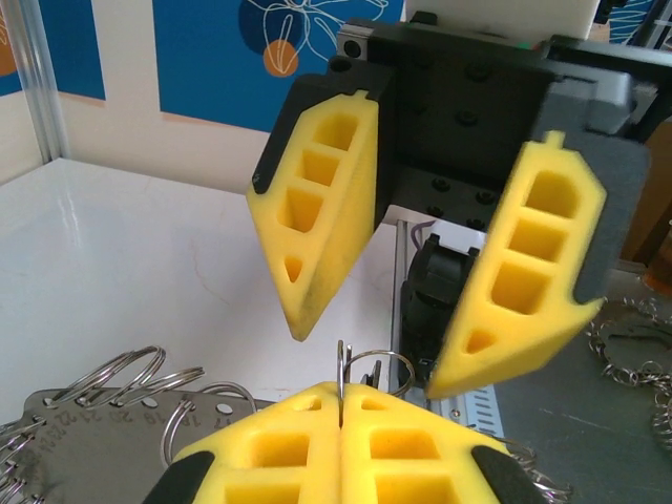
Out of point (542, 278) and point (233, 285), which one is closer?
point (542, 278)

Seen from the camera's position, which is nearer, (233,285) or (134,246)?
(233,285)

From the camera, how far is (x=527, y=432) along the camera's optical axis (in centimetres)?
46.0

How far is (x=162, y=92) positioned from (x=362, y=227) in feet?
2.56

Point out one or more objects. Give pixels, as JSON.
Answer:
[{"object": "grey plate", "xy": [106, 411]}]

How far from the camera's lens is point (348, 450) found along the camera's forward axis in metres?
0.06

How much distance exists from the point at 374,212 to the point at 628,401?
21.95 inches

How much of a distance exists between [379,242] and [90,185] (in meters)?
0.55

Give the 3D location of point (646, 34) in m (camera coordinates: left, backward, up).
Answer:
(-0.448, -0.593, 0.315)

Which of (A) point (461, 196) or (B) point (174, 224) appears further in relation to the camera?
(B) point (174, 224)

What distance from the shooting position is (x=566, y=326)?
0.09 m

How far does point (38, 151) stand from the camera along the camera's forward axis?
2.746 ft

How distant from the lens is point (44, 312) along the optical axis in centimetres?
50.0

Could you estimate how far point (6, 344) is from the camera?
1.488ft

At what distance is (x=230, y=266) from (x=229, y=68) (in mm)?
362

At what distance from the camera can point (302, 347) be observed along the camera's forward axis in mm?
517

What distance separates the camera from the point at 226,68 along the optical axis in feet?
2.40

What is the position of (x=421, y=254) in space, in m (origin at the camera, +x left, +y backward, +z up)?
(-0.099, -0.481, -0.004)
